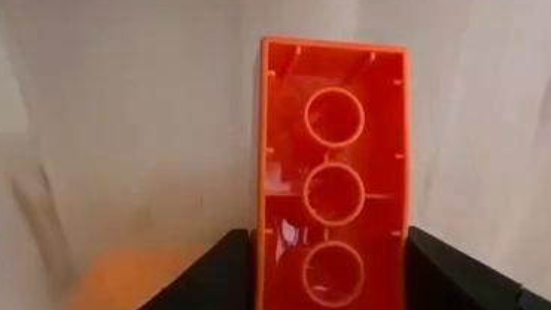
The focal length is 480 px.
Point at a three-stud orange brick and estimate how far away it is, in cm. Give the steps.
Position in the image: (331, 193)
Edge pixels: (258, 199), (410, 199)
Size in the image = 410 − 258 = 152 px
True size ≈ 3.1 cm
Distance = focal length × true size ÷ size in the image = 480 × 3.1 ÷ 152 = 9.8 cm
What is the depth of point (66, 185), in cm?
23.1
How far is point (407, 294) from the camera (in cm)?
9.6
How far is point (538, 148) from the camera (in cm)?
24.0
